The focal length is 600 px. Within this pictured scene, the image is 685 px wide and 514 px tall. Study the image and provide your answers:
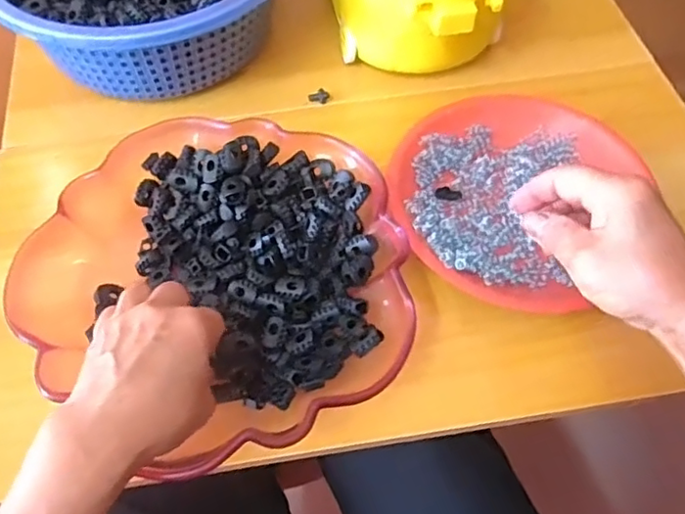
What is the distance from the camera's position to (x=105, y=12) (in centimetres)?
45.8

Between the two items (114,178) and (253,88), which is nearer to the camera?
(114,178)

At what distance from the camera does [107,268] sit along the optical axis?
0.413 m

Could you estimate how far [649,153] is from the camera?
0.529 metres

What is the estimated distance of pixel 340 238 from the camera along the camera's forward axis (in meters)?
0.420

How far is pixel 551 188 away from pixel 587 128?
0.495 feet

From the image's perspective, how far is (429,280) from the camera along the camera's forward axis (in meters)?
0.446

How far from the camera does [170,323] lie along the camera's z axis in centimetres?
31.3

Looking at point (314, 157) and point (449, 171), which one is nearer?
point (314, 157)

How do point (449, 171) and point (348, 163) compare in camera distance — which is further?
point (449, 171)

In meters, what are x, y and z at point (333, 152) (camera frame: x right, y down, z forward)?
(-0.007, -0.076, 0.432)

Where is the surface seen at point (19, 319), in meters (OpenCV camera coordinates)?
(-0.201, 0.039, 0.357)

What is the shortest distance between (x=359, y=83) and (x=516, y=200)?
0.248 metres

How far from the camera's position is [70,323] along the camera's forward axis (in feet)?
1.250

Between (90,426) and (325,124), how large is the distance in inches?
13.52

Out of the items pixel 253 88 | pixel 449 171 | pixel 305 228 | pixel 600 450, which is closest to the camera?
pixel 305 228

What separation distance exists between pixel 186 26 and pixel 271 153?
0.123 metres

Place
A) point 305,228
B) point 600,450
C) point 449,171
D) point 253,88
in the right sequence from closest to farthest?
1. point 305,228
2. point 449,171
3. point 253,88
4. point 600,450

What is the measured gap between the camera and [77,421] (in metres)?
0.273

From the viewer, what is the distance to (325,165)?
43.6 cm

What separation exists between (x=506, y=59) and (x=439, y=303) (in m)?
0.271

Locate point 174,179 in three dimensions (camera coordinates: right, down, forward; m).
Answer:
(-0.124, -0.057, 0.431)
